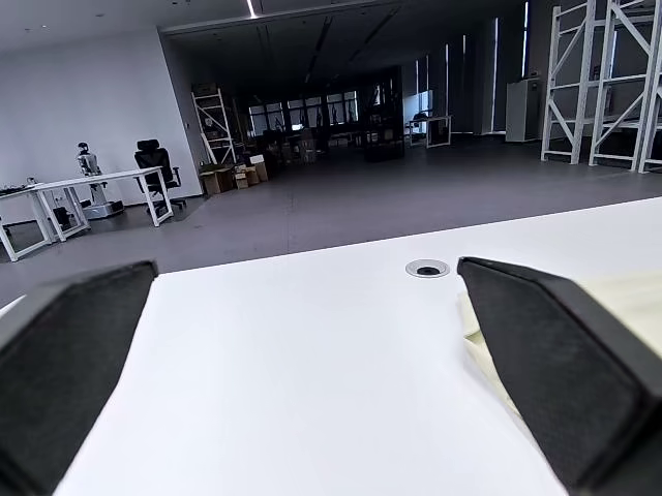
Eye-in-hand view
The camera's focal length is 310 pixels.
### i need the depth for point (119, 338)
Approx. 7.8 cm.

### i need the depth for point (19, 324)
Approx. 5.1 cm.

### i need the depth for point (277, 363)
Approx. 33.0 cm.

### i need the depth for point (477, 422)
Approx. 23.7 cm.

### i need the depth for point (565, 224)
Approx. 58.0 cm.

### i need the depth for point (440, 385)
Approx. 27.3 cm.

